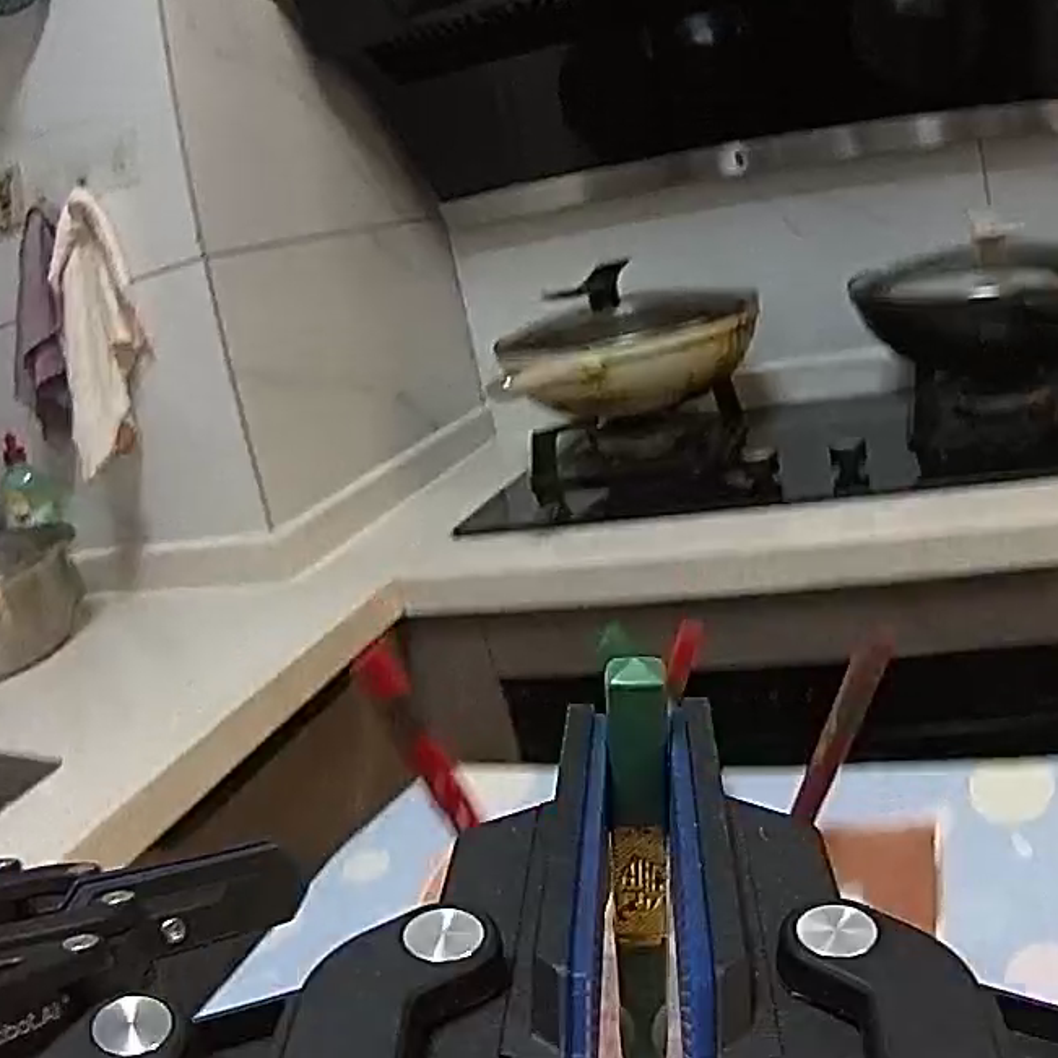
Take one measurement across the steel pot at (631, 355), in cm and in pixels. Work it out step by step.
Physical size ≈ 23.8 cm
Edge pixels: (534, 323), (731, 372)
Size in pixels = √((731 - 534)² + (372 - 323)²) = 203 px
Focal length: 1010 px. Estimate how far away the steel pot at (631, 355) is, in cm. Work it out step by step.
Distance = focal length · physical size / size in pixels = 1010 · 23.8 / 203 = 118.4 cm
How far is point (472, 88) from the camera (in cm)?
126.4
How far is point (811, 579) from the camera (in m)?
0.878
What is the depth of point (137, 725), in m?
0.736
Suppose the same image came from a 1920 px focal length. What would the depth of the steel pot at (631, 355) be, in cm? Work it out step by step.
Distance = focal length · physical size / size in pixels = 1920 · 23.8 / 203 = 225.1 cm
